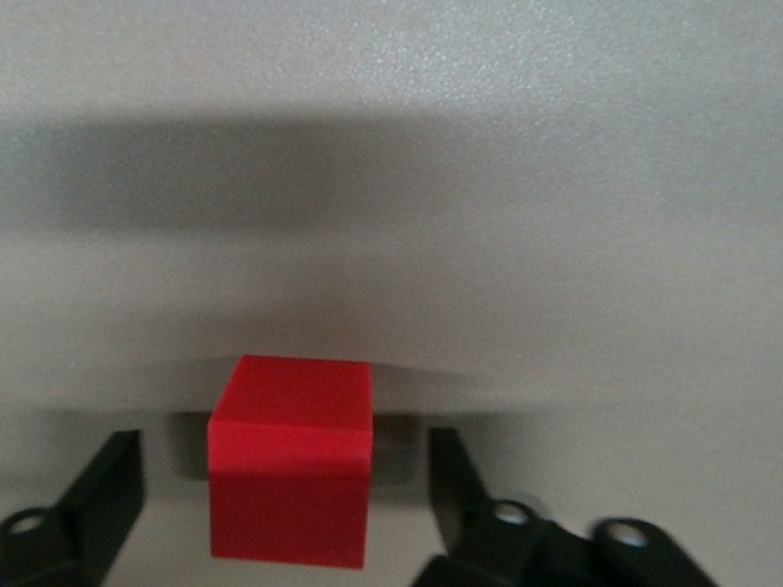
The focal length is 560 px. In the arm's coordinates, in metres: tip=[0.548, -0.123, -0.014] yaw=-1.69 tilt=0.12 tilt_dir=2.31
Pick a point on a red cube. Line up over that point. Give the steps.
Red cube: pixel (289, 480)
Spot straight below the gripper: (285, 445)
Offset right in the picture ≈ 0.006 m
Offset up in the picture ≈ 0.017 m (measured parallel to the ground, though from here the point appears below the landing spot)
Picture right, in the arm's axes = (cos(yaw), sin(yaw)) = (cos(-1.69), sin(-1.69)) = (-0.119, -0.993)
Picture up, in the arm's axes = (-sin(yaw), cos(yaw)) = (0.993, -0.119)
Move = offset right × picture right + offset up × picture up = 0.006 × (-0.119, -0.993) + 0.017 × (0.993, -0.119) = (0.016, -0.008) m
Target = tip + move = (0.548, -0.123) + (0.016, -0.008) = (0.564, -0.131) m
Distance to move = √(0.016² + (-0.008)²) = 0.018 m
Lined up to begin with (within 0.02 m)? 0.018 < 0.02, so yes
